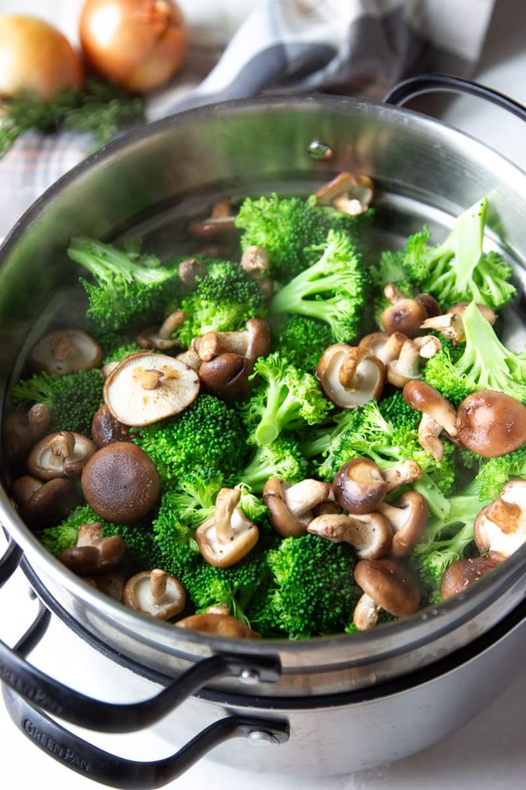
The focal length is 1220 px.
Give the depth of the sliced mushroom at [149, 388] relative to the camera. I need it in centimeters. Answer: around 52.6 centimeters
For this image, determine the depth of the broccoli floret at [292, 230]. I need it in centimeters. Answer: around 58.3 centimeters
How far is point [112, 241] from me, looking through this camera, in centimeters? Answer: around 60.8 centimeters
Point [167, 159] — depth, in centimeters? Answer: around 59.5 centimeters
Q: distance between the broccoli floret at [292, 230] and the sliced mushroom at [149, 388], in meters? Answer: around 0.114 meters
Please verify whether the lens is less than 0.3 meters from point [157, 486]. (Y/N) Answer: N
